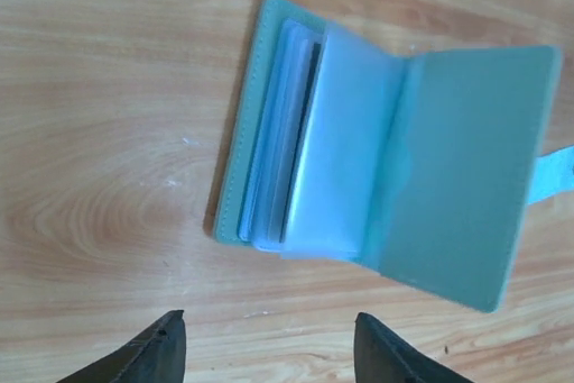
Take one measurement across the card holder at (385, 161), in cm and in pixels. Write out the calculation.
True size ≈ 15.3 cm
Edge pixels: (237, 117), (567, 189)
Size in the image = √((567 - 237)² + (189 - 117)²) = 338 px
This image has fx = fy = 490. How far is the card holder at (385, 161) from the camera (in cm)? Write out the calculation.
Distance from the camera = focal length · true size / size in the image = 490 · 15.3 / 338 = 22.2 cm
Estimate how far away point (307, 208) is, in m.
0.204
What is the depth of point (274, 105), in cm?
20.5
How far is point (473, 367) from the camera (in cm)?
33.8
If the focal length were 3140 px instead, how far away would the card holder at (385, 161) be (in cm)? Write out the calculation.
Distance from the camera = focal length · true size / size in the image = 3140 · 15.3 / 338 = 142.1 cm
